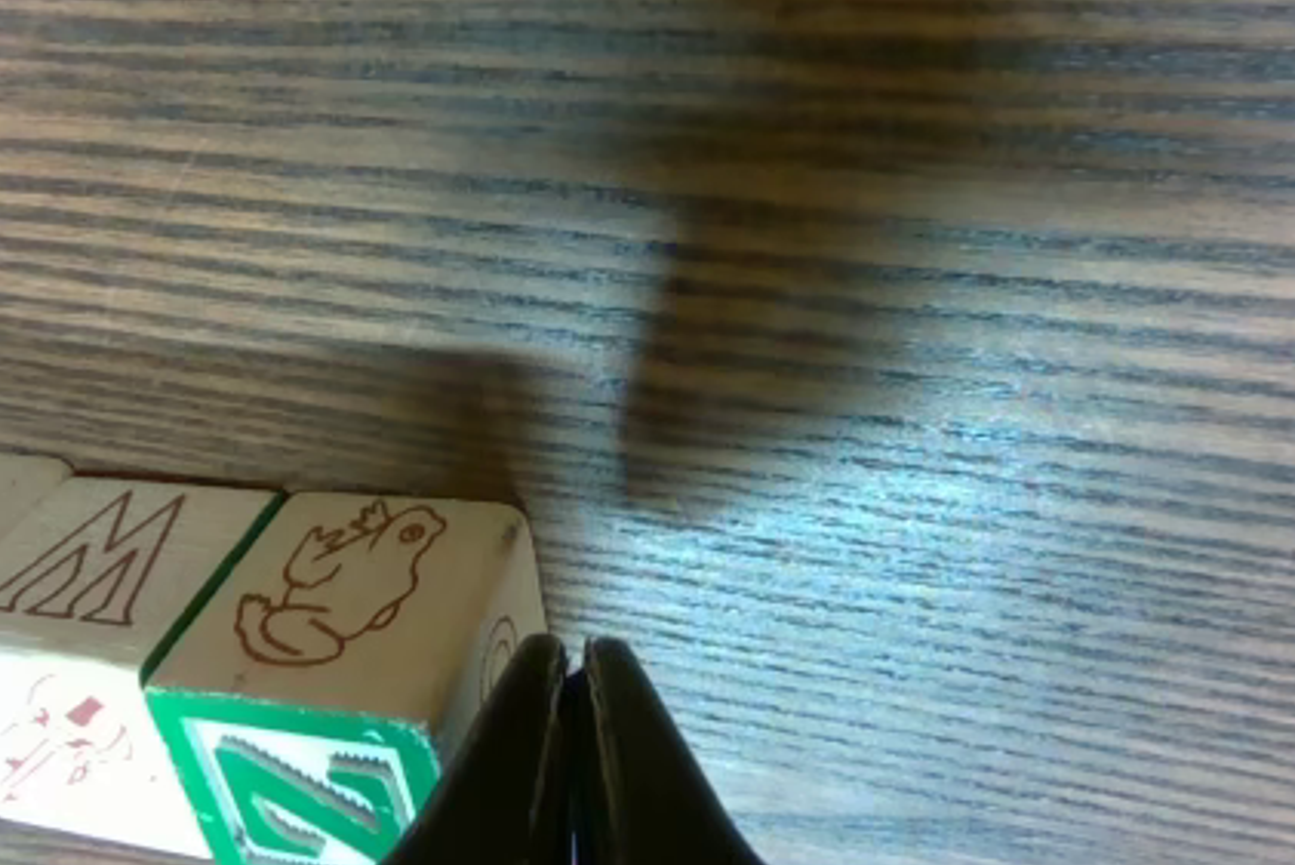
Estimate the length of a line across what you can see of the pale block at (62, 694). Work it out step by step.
Physical size: about 3.8 cm
Edge pixels: (38, 823), (103, 481)
Size in pixels = sqrt((103 - 38)^2 + (823 - 481)^2) = 348 px
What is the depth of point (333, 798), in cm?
9.5
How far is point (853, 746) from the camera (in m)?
0.117
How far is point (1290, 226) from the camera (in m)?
0.078
